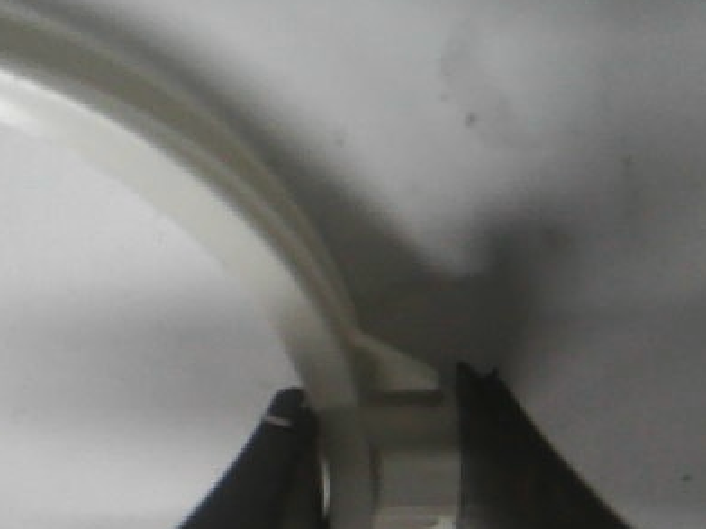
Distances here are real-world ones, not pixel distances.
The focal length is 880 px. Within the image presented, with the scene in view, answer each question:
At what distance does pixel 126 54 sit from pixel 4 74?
0.79 inches

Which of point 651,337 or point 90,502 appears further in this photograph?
point 90,502

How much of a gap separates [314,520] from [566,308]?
49mm

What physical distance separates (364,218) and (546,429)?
1.69 inches

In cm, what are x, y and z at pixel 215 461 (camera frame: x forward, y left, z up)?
(14.6, 2.2, -3.2)

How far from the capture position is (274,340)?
0.135 meters

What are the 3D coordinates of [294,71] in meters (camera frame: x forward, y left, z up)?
(0.116, 0.008, 0.026)

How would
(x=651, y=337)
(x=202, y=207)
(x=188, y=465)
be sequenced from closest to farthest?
(x=202, y=207), (x=651, y=337), (x=188, y=465)

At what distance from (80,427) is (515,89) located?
0.088 m

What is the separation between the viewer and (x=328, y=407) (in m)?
0.115

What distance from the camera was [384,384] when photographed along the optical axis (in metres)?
0.118

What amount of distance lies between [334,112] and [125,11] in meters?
0.030

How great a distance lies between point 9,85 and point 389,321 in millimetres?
60

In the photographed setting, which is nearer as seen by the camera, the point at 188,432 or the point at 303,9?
the point at 303,9

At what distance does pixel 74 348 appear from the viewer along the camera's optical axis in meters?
0.140

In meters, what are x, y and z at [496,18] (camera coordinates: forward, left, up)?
(0.110, -0.018, 0.031)

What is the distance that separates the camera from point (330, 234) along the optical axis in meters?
0.126

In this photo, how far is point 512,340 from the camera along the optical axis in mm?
129

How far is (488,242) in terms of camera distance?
4.84 inches

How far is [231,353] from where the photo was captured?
0.137 m

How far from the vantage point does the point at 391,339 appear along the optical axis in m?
0.131

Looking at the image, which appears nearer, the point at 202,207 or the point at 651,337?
the point at 202,207

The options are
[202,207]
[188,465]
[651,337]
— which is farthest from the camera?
[188,465]
